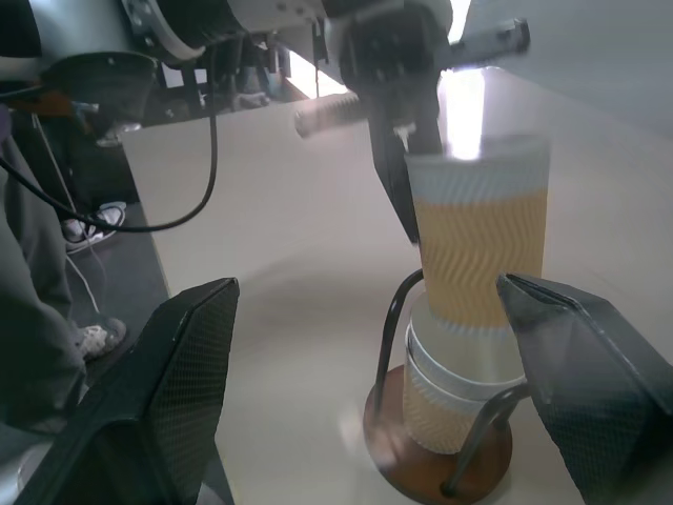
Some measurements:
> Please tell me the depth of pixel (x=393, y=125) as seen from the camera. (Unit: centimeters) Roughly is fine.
21 centimeters
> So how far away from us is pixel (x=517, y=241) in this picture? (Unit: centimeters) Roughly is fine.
18 centimeters
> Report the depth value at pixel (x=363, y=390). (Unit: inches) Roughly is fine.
13 inches
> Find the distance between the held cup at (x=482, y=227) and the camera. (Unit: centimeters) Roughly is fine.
17 centimeters
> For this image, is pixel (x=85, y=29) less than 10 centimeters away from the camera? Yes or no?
no
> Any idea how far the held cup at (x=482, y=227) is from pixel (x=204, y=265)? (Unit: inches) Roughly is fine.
13 inches
